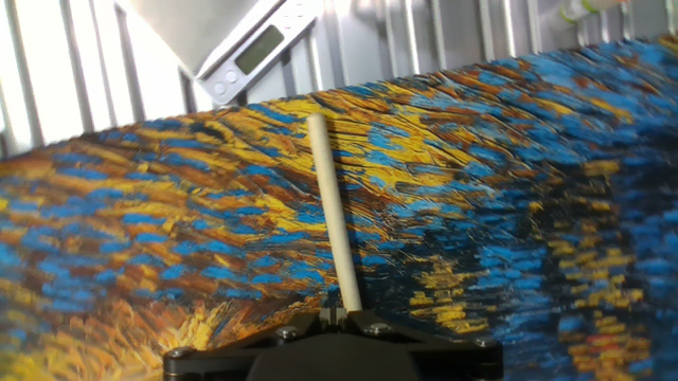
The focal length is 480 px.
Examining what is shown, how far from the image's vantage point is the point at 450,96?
379 millimetres

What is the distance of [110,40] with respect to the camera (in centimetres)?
35.8

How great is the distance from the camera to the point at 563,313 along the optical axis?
401 mm

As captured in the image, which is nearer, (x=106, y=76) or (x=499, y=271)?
(x=106, y=76)

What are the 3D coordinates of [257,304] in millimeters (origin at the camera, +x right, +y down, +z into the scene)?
(-67, 95, 382)

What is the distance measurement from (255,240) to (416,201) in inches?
5.20

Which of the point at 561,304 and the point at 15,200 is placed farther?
the point at 561,304

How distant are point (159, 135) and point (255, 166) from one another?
0.076 meters

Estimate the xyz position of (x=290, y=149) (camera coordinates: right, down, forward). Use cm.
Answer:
(-4.0, -2.8, 37.4)

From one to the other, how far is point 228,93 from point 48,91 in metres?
0.133

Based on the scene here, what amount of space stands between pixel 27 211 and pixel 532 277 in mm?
400

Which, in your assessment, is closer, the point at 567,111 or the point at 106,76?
the point at 106,76

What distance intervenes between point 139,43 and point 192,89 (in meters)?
0.050

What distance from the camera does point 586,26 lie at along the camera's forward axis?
0.383 metres

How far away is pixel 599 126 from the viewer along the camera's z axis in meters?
0.390

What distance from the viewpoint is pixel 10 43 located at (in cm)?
35.3

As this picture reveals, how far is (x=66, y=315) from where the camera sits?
1.217ft

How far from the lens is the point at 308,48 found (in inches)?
14.58

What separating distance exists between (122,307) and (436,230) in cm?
25.5

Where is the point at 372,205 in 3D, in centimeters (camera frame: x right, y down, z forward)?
(2.4, 1.6, 38.2)

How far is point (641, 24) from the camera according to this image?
38.7 centimetres
